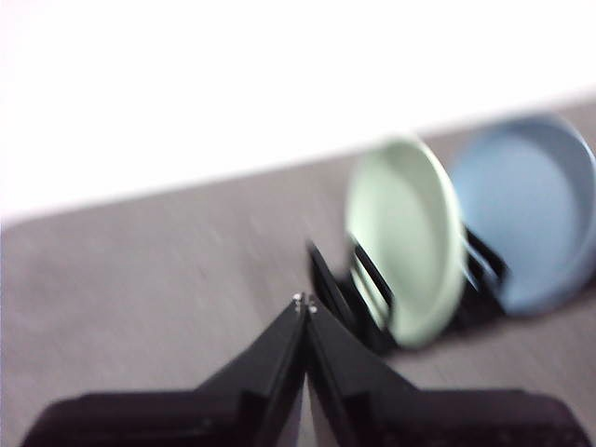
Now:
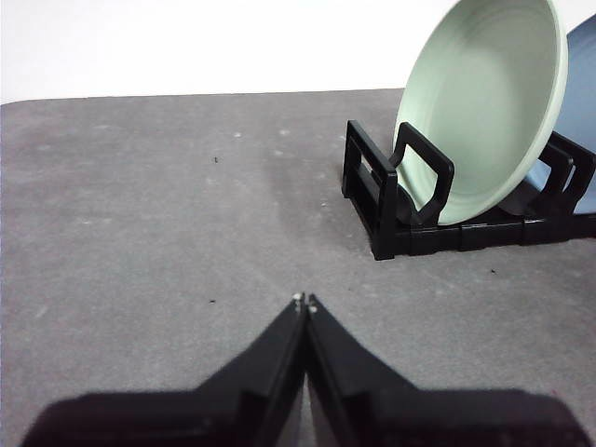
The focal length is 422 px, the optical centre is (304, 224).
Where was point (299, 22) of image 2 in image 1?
[257, 112]
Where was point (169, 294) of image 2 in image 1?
hidden
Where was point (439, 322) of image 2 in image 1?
hidden
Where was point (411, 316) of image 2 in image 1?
hidden
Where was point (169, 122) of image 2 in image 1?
[155, 230]
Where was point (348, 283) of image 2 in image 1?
hidden
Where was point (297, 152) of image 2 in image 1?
[271, 251]
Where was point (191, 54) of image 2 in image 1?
[165, 155]
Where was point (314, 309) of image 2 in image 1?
on the gripper
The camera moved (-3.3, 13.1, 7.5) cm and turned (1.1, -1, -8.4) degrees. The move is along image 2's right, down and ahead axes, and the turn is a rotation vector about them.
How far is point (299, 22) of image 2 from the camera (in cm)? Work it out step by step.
In image 1: (257, 112)
Lens distortion: small
Without the rotation = (257, 112) rotated by (-1.1, 1, 8.4) degrees = (281, 116)
Parallax in y = 116 - 22 = 94 px
Pixels from centre = 116 - 224 = -108 px
Depth = (focal length * move down - pixels from centre * move ahead) / parallax = (422 * 13.1 - (-108) * 7.5) / 94 = (5528.2 - (-810)) / 94 = 6338.2 / 94 = 67.4 cm
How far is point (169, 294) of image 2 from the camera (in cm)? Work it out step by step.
In image 1: hidden, so can't triangulate
Depth: about 29.6 cm
